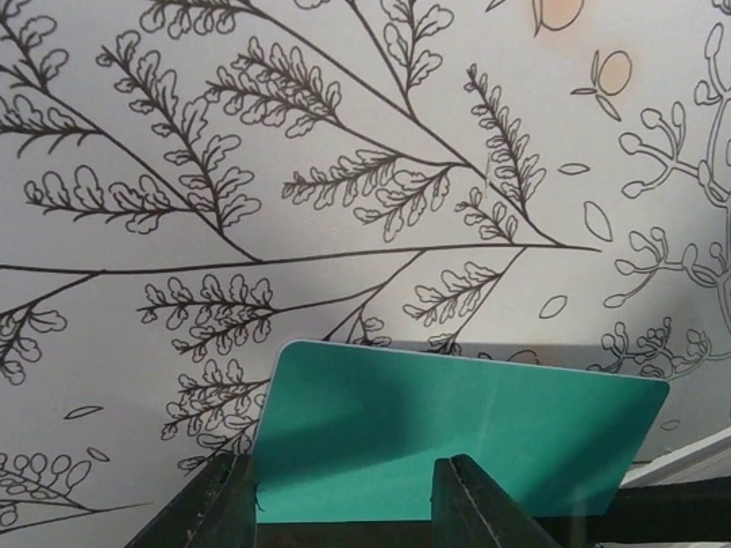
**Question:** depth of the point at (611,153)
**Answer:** 4.0in

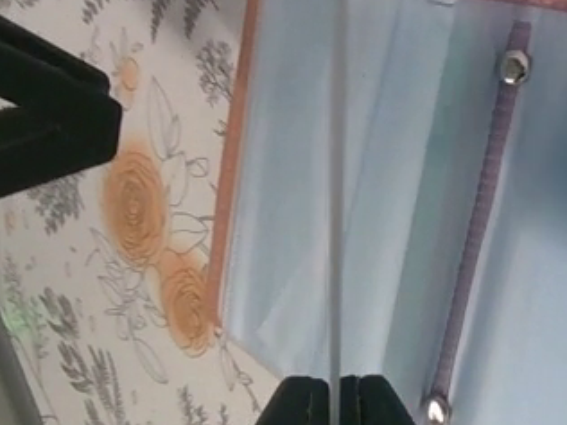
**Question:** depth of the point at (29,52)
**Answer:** 7.3in

